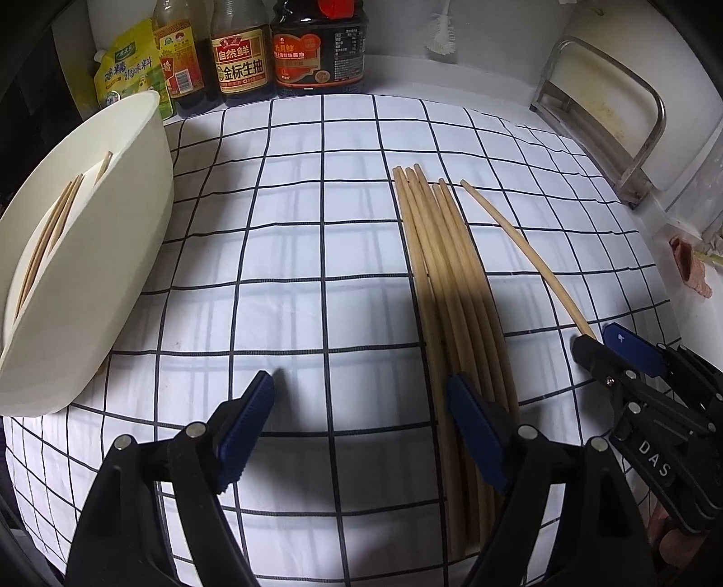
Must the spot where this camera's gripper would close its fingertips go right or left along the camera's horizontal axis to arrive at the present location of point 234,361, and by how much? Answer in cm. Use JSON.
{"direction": "left", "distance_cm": 6.1}

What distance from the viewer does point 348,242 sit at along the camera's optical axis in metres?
0.155

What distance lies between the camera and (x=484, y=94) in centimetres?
29.3

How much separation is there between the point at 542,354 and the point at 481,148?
0.180 metres

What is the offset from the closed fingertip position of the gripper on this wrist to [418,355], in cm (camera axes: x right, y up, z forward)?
(2.8, 1.0, -0.1)

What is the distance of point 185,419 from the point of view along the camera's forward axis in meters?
0.108

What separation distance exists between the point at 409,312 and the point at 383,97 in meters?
0.206

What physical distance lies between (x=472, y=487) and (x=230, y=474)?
0.102m

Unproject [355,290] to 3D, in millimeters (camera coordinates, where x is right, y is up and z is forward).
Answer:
(-3, 7, 142)

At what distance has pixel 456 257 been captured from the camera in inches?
5.97

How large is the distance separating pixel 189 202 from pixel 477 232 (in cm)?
20.4

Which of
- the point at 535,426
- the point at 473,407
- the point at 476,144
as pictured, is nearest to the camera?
the point at 473,407

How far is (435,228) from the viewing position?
16.0 cm

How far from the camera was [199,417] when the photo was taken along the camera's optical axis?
10.9 cm

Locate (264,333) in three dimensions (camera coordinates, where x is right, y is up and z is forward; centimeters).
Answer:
(-4.7, -1.5, 13.0)

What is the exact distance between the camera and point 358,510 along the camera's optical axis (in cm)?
9.6

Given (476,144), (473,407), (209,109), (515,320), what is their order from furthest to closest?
(209,109), (476,144), (515,320), (473,407)

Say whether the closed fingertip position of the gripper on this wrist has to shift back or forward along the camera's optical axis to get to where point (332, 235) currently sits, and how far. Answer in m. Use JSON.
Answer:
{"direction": "forward", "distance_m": 0.025}

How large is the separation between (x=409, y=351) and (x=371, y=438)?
0.044m

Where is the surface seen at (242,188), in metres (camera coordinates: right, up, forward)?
(-0.084, 0.081, 0.172)

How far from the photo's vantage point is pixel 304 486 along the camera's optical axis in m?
0.100

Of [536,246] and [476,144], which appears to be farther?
[476,144]

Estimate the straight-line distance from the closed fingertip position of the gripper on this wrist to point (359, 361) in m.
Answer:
0.009

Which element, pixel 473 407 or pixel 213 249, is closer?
pixel 473 407

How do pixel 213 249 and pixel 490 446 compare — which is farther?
pixel 213 249

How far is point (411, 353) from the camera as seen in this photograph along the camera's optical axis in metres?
0.129

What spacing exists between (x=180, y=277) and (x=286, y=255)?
67 millimetres
